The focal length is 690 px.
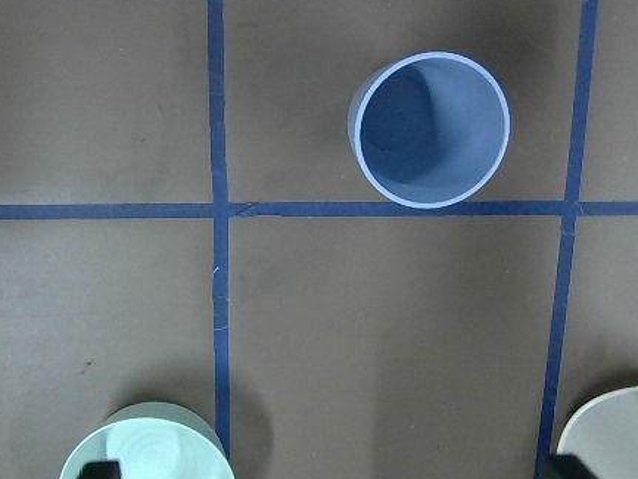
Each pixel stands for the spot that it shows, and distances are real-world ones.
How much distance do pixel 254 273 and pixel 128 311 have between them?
0.090 m

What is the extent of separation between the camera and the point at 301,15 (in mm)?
425

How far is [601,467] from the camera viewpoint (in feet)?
1.574

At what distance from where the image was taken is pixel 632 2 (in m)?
0.441

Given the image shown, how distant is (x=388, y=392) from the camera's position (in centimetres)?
49.6

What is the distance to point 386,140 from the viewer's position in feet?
1.469

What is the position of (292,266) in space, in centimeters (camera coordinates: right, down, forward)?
(-1.8, 1.8, 46.6)

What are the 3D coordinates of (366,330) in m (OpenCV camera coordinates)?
(0.033, 0.064, 0.482)

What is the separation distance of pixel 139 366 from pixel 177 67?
20.7 cm

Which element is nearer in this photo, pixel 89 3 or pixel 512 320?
pixel 89 3

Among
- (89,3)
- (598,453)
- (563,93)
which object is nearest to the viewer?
(89,3)

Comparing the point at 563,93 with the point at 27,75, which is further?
the point at 563,93

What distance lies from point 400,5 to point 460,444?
1.022ft

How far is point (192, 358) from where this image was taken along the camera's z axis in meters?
0.477

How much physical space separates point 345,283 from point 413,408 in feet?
0.354

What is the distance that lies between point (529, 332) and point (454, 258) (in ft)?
0.257

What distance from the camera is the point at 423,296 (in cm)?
48.0

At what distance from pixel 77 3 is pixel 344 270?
242 mm

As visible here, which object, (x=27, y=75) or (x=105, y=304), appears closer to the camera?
(x=27, y=75)

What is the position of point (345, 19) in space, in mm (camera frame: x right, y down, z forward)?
(17, -137, 428)

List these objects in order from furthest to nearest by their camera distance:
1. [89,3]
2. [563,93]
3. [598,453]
[598,453]
[563,93]
[89,3]

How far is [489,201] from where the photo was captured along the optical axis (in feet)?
1.531

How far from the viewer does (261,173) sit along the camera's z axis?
448mm
